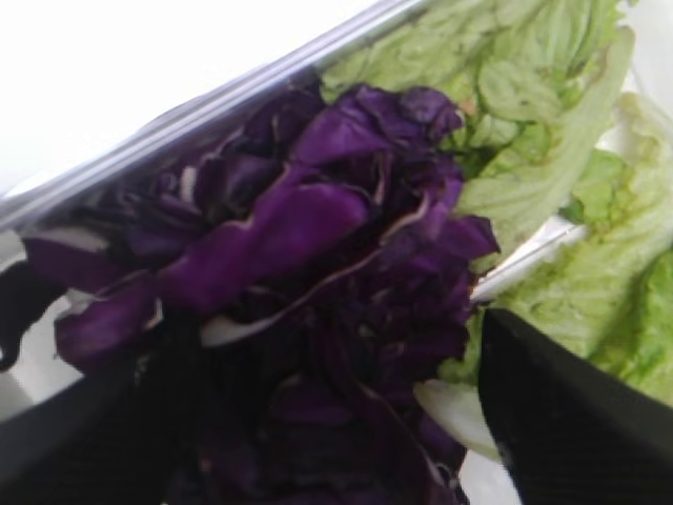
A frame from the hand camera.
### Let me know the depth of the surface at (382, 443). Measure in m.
0.141 m

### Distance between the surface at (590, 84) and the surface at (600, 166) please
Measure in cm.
2.6 cm

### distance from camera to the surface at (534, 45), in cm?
13.2 cm

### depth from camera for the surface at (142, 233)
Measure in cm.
11.5 cm

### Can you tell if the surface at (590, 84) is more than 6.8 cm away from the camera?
yes

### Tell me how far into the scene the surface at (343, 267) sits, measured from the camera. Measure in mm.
125 mm

